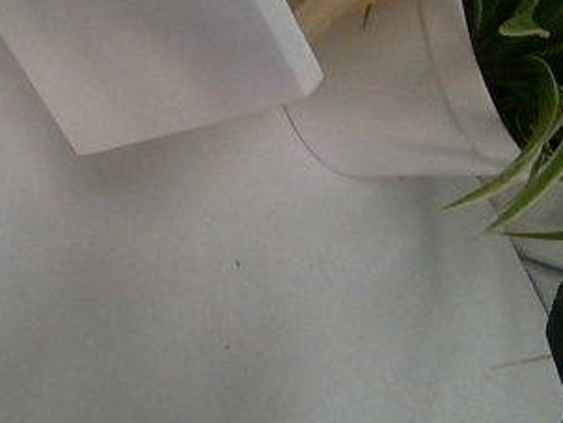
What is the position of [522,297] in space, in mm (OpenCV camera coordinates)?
(202, 70, 676)

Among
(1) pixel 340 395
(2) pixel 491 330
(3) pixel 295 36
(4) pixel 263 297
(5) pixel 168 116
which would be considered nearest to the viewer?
(3) pixel 295 36

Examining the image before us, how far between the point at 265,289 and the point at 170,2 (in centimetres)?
29.3

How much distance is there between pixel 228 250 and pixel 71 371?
4.56 inches

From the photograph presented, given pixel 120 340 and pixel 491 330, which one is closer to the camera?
pixel 120 340

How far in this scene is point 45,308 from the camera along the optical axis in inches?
12.43

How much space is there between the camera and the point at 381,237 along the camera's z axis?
0.52 m

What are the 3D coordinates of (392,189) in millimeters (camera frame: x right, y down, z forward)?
(77, -17, 542)

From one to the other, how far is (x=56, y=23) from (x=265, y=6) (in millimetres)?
57

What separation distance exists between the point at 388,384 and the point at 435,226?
13.2cm

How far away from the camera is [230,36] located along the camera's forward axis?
0.15 m

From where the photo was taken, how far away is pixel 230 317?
0.40 metres

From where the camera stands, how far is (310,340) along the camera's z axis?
1.487 feet

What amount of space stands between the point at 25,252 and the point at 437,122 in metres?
0.21

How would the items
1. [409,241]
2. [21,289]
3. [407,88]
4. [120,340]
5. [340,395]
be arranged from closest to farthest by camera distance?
[21,289]
[120,340]
[407,88]
[340,395]
[409,241]

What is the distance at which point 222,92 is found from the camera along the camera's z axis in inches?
6.14

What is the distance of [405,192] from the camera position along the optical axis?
0.55m

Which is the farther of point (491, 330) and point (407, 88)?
point (491, 330)

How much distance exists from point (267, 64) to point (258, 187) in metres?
0.29

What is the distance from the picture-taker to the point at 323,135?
45.3cm

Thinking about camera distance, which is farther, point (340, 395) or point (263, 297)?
point (340, 395)

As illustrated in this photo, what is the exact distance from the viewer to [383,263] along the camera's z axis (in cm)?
52.0

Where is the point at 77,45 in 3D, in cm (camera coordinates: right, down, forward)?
(-4.8, -3.9, 16.9)
